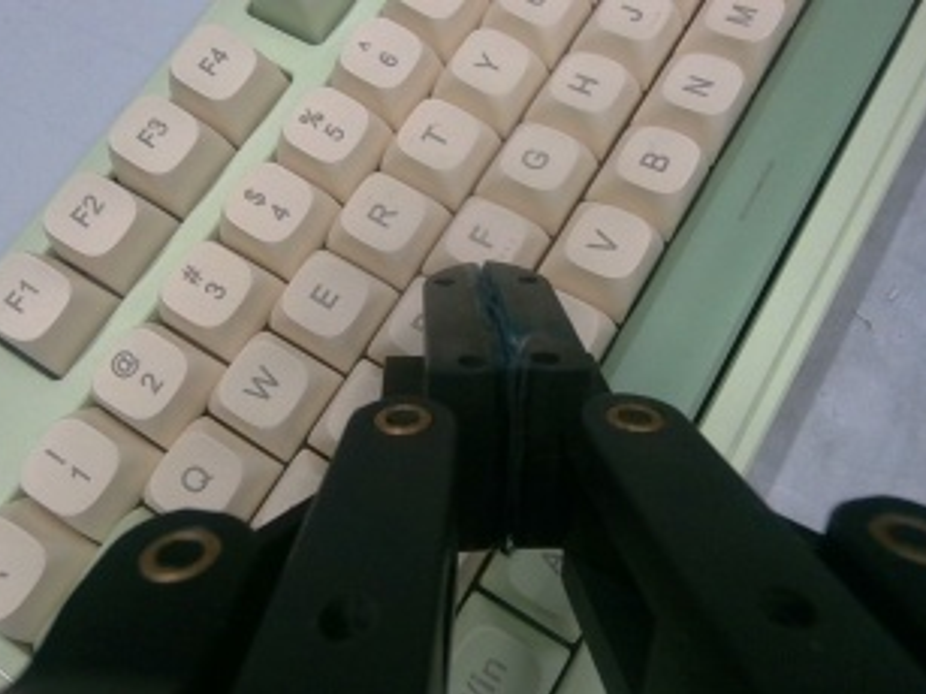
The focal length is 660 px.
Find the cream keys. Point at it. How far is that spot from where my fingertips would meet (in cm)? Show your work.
Where the fingertips would meet: at (476, 334), depth ~ 10.8 cm
Cream keys: at (327, 297), depth ~ 11.6 cm
Forward = object depth - fingertip depth = 11.6 - 10.8 = 0.8 cm
Right of the fingertips ~ -2.6 cm
Down from the fingertips ~ -0.7 cm
Total distance = sqrt(forward**2 + right**2 + down**2) = sqrt(0.8**2 + (-2.6)**2 + (-0.7)**2) = 2.8 cm
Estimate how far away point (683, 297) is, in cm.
11.2
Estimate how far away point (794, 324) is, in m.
0.115
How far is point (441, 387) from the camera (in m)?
0.082
